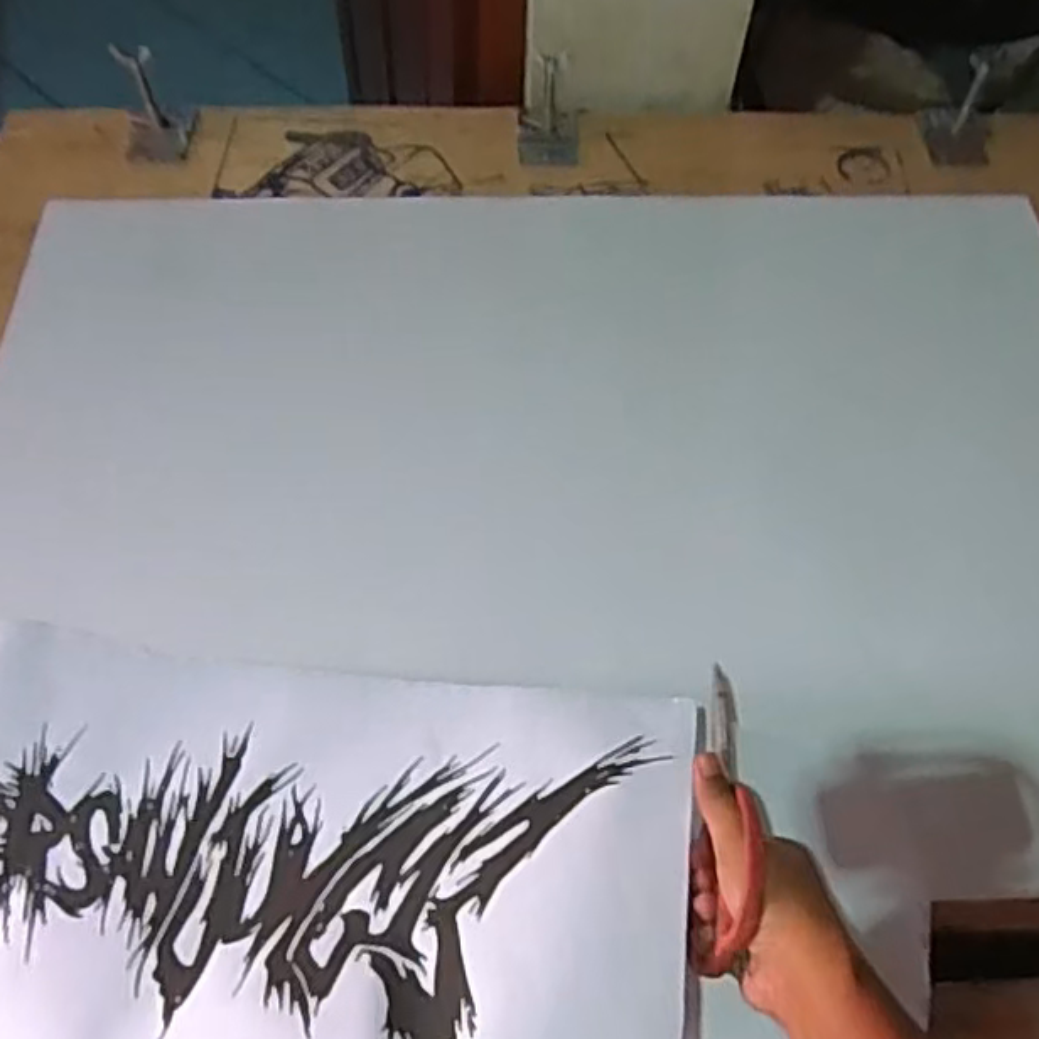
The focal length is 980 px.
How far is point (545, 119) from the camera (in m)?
0.906
